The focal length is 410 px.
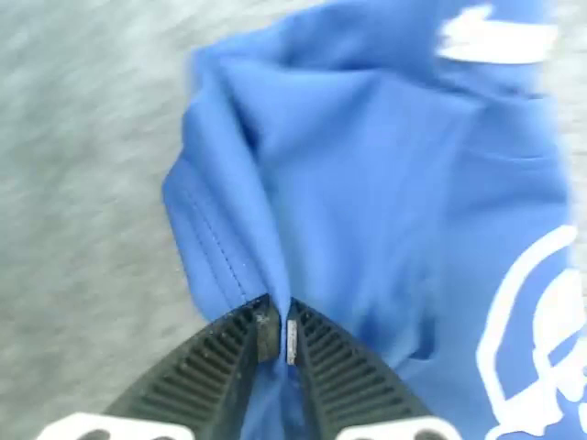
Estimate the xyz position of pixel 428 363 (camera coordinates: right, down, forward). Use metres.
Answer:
(0.044, 0.050, 0.145)

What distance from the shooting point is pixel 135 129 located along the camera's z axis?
0.135m

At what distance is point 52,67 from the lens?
12.7cm

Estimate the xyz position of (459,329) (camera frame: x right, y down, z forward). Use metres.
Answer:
(0.055, 0.038, 0.145)

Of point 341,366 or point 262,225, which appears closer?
point 341,366

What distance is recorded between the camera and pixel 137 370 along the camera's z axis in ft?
0.483

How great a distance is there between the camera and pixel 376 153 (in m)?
0.137

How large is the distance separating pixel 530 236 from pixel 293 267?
0.084 metres

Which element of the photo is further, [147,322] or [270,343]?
[147,322]

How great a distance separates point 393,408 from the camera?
8.2 cm

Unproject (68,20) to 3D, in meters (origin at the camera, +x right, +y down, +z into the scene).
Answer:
(-0.071, -0.061, 0.126)

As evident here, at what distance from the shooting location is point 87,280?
13.8 cm

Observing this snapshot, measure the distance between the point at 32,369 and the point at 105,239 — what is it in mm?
50

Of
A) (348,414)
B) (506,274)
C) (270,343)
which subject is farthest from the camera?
(506,274)

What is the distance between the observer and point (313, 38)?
0.132 metres

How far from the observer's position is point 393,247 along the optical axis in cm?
14.0

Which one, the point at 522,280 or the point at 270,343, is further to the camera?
the point at 522,280

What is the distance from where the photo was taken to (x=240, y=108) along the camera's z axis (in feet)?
0.423

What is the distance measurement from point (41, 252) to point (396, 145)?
0.120 meters

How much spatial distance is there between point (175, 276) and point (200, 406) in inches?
2.74

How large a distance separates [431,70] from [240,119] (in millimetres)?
65

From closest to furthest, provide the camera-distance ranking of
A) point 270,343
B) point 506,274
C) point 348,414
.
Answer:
point 348,414 → point 270,343 → point 506,274

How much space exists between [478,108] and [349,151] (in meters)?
0.045
